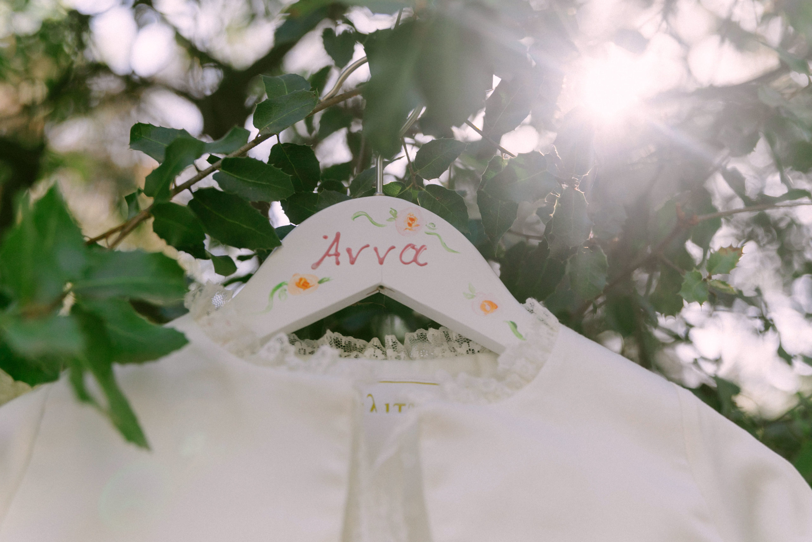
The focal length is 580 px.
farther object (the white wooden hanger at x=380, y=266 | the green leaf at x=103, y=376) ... white wooden hanger
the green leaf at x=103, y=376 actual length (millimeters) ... 65
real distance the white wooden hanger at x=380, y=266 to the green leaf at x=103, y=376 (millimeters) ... 175
